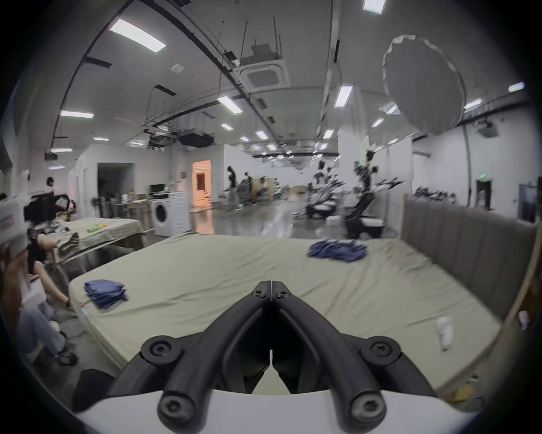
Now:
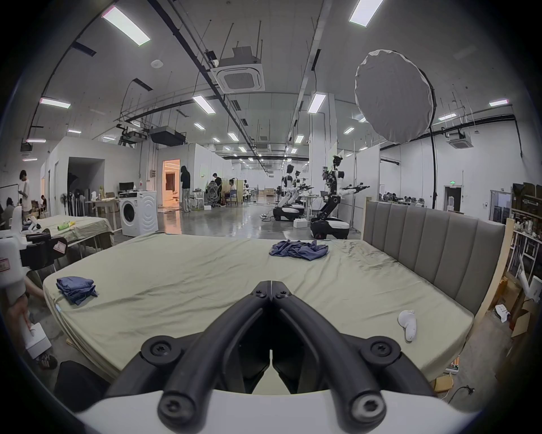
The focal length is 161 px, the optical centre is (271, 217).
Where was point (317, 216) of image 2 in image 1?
[351, 213]
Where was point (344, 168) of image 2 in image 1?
[377, 163]
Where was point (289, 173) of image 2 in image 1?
[320, 169]
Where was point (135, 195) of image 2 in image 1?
[166, 196]
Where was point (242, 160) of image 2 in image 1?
[271, 158]
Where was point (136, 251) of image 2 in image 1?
[170, 253]
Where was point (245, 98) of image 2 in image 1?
[270, 95]
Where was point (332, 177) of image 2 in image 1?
[365, 172]
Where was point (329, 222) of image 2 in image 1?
[363, 220]
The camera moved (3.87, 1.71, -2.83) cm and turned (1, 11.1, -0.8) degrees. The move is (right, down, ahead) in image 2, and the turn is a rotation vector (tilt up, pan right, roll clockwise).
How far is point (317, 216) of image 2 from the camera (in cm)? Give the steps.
Match in image 1: (351, 213)
Lens distortion: too large to triangulate
Estimated depth ≈ 287.2 cm
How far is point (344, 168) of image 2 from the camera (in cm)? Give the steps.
Match in image 1: (377, 163)
Lens distortion: too large to triangulate
Estimated depth ≈ 386.7 cm
